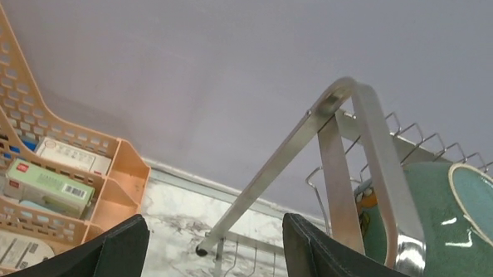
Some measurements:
(1) What is the remaining forward travel for the fingers to reach the teal bowl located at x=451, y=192? Measure in centimetres. Tell me briefly.
Solution: Roughly 5.9 cm.
(2) What is the remaining forward travel for the fingers to reach the rack located at x=392, y=146? Measure in centimetres. Tell me briefly.
Solution: Roughly 7.6 cm.
(3) State whether the rack located at x=392, y=146 appears left or right of the gripper. Tell me briefly.
Solution: Right, as far as I can tell.
(4) Where's the teal bowl relative to the claw, left or right? Tell me briefly.
Solution: Right, no doubt.
